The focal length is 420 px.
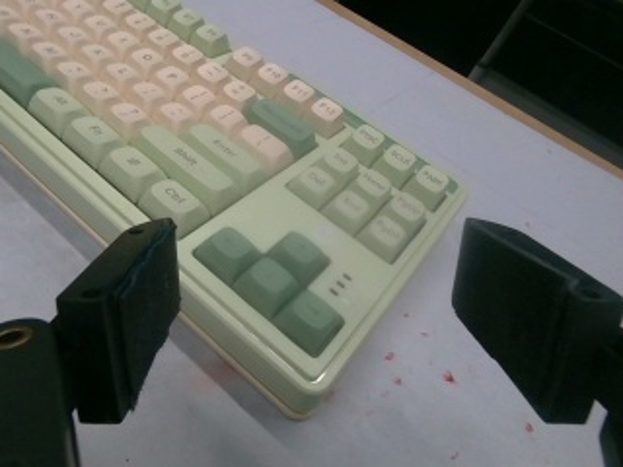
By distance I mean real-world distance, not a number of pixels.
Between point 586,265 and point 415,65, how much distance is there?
0.249 meters

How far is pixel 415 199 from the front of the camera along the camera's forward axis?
7.78 inches

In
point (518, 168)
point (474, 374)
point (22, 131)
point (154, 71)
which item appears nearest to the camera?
point (22, 131)

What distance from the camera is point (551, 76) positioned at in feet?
4.782

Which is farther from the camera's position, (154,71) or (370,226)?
(154,71)

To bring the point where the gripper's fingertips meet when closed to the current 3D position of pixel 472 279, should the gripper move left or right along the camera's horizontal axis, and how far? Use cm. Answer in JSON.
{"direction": "right", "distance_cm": 3.4}

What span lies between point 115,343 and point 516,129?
1.363ft

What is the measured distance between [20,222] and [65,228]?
0.054 feet

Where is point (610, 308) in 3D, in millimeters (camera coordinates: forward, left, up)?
(72, -48, -12)

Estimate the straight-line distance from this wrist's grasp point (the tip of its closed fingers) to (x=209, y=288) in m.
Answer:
0.049

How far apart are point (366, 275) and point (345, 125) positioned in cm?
9.8

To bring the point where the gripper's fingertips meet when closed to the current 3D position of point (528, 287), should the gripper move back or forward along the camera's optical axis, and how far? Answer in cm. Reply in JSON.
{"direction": "back", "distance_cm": 3.1}

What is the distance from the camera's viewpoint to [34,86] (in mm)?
173

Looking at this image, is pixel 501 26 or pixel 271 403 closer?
pixel 271 403

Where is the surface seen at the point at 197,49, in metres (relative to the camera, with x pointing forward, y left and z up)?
(0.224, 0.062, 0.100)

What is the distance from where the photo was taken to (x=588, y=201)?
0.349 m

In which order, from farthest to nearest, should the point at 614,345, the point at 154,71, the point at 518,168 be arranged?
1. the point at 518,168
2. the point at 154,71
3. the point at 614,345

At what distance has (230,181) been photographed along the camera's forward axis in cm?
17.1

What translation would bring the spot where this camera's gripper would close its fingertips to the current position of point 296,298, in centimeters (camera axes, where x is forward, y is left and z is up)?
(3.3, 0.6, -1.6)

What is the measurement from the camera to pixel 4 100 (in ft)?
0.559

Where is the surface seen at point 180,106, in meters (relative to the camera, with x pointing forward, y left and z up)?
(0.194, 0.062, 0.060)

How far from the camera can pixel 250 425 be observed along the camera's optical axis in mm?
140

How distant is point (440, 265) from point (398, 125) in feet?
0.447

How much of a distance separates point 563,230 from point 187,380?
0.901 ft

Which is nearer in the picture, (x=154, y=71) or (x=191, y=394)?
(x=191, y=394)

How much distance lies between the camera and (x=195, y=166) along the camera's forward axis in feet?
0.560

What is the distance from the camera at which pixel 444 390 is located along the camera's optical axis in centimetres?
17.7
